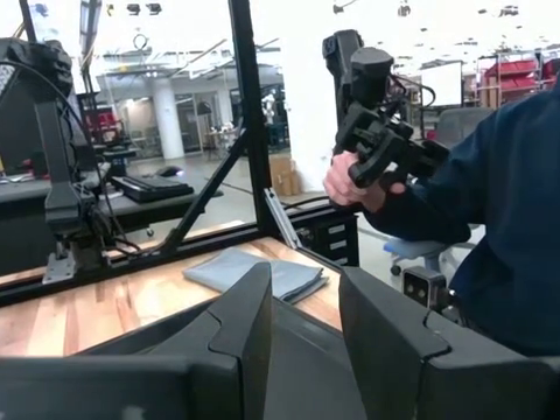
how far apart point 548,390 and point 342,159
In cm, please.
47.2 centimeters
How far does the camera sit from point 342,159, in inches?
19.6 inches
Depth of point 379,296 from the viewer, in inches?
3.3 inches
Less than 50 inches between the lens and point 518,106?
yep
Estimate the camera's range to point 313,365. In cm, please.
40.9 centimeters
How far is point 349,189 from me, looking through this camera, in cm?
50.6 centimeters
